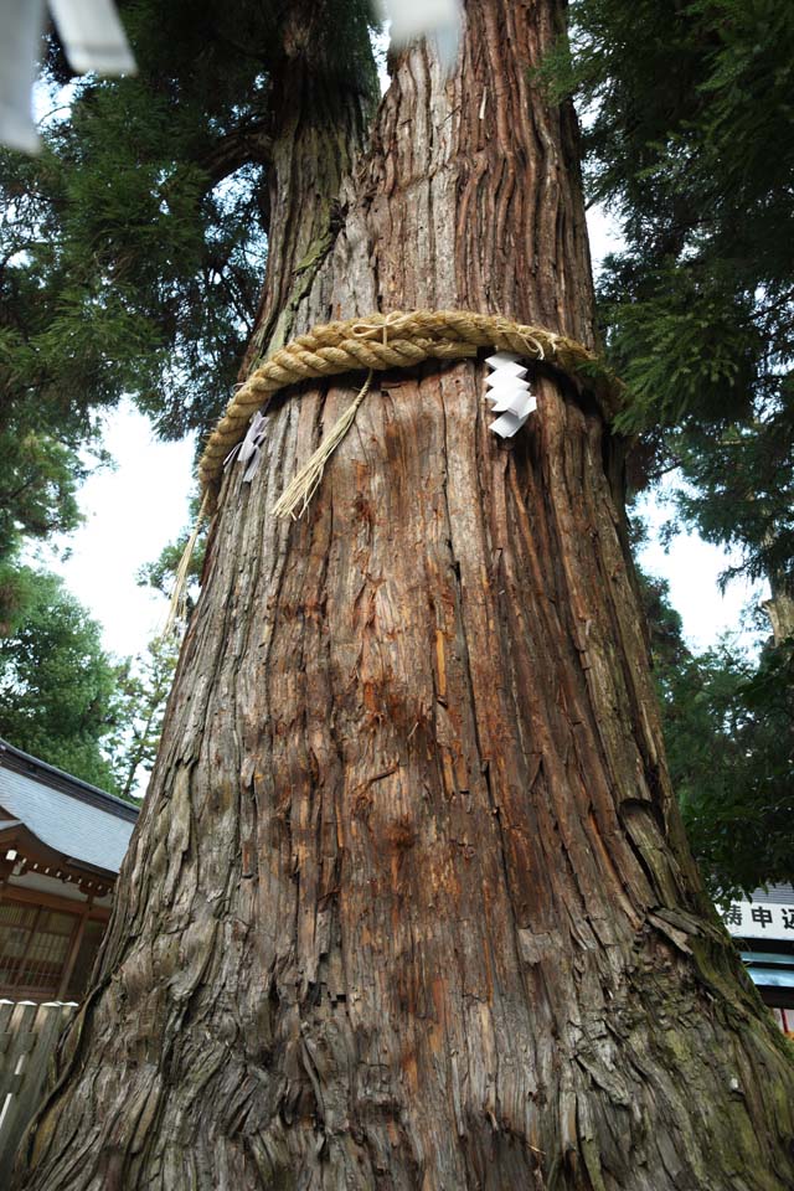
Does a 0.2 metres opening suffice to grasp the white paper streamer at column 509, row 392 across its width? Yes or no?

yes

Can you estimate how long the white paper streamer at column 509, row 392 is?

around 0.31 metres

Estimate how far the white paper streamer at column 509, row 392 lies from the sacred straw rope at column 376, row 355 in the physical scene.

around 0.51 metres

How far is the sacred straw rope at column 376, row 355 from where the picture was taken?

around 3.51 metres

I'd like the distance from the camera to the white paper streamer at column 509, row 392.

around 3.41 metres

